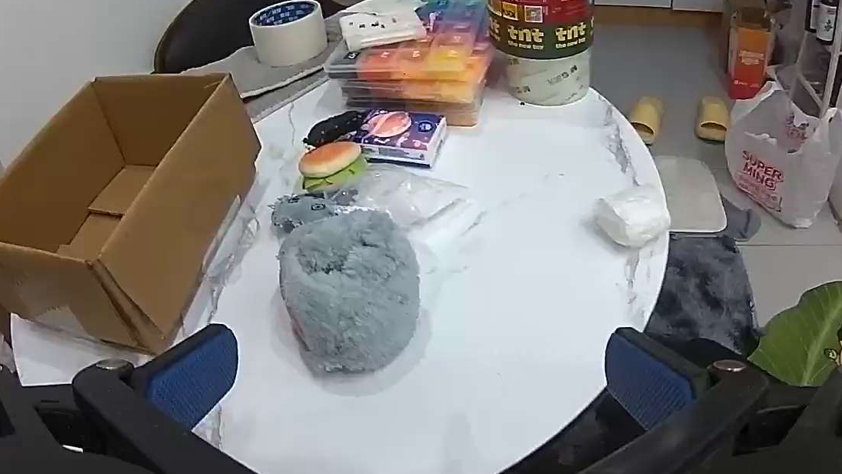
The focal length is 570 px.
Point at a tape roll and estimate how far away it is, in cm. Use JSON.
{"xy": [290, 32], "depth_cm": 60.5}
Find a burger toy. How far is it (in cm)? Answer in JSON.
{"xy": [333, 165], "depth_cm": 42.5}
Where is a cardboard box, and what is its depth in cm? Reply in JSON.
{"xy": [89, 275], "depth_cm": 28.4}
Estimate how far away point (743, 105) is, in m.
1.28
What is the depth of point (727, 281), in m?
1.17
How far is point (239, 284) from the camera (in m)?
0.39
